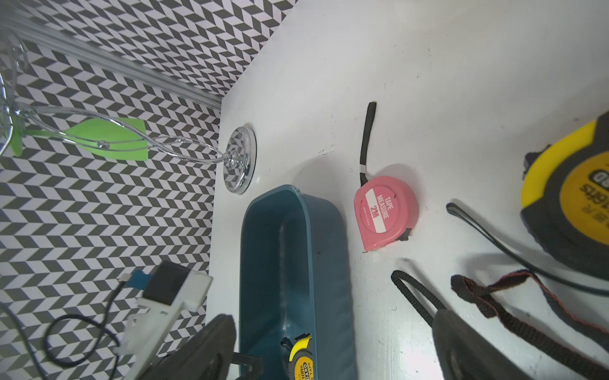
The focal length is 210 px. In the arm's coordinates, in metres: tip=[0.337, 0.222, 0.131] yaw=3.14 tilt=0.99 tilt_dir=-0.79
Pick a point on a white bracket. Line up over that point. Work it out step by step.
White bracket: pixel (164, 309)
Spot straight below the gripper: (423, 283)
Offset right in the picture ≈ -0.156 m
Offset up in the picture ≈ -0.024 m
Picture right, in the arm's axes = (cos(yaw), sin(yaw)) = (cos(3.14), sin(3.14)) = (-1.000, 0.002)
Picture up, in the arm's axes = (-sin(yaw), cos(yaw)) = (-0.002, -1.000)
Move = offset right × picture right + offset up × picture up = -0.156 × (-1.000, 0.002) + (-0.024) × (-0.002, -1.000) = (0.156, 0.024) m
Target = tip + move = (0.337, 0.222) + (0.156, 0.024) = (0.493, 0.246) m
Distance to move = √(0.156² + 0.024²) = 0.158 m
Already lined up (within 0.02 m)? 0.158 ≥ 0.02, so no
